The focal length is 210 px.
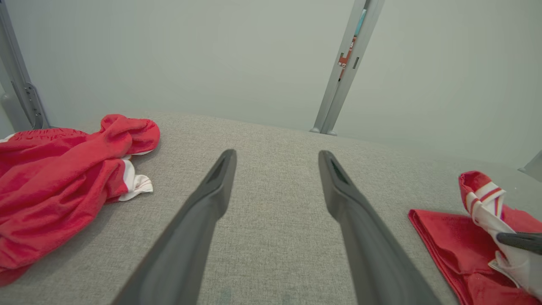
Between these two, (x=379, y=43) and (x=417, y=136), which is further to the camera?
(x=417, y=136)

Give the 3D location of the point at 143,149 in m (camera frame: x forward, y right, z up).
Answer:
(0.256, -0.159, -0.005)

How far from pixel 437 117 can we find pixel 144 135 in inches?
35.50

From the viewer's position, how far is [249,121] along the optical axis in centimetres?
73.9

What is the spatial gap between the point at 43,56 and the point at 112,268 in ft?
2.71

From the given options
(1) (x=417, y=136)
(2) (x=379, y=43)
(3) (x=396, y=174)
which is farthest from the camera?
(1) (x=417, y=136)

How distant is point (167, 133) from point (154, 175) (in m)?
0.10

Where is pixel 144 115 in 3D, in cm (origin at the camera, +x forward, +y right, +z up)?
(38.2, -23.4, 5.7)

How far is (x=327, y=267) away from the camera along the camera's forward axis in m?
0.19

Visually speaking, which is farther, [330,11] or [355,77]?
[355,77]

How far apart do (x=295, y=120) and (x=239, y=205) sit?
21.49 inches

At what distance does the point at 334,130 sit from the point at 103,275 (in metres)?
0.73

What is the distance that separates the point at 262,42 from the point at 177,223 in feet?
2.06

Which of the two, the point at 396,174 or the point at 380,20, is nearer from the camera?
the point at 396,174

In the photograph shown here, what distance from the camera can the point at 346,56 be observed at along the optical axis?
62.9cm

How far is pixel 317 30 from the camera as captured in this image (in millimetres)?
588

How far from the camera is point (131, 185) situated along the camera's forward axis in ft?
0.69

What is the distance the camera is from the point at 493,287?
181mm

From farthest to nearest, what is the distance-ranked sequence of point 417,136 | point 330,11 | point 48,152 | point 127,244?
point 417,136
point 330,11
point 48,152
point 127,244

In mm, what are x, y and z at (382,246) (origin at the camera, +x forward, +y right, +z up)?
(60, 33, -30)

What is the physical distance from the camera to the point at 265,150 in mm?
333

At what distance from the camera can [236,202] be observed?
9.17 inches

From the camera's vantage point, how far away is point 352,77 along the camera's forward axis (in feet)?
2.17
